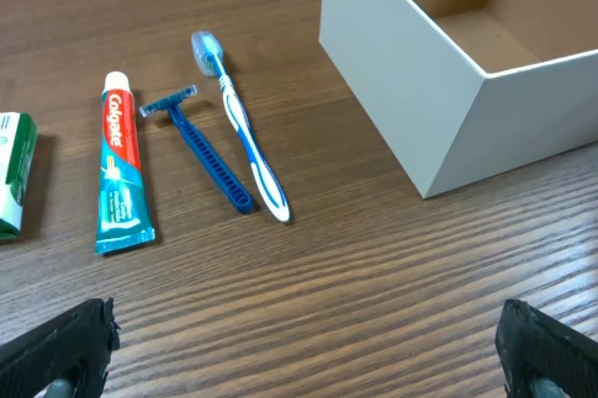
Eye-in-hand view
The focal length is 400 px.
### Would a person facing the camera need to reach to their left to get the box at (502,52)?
yes

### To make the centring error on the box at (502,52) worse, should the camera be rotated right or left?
left

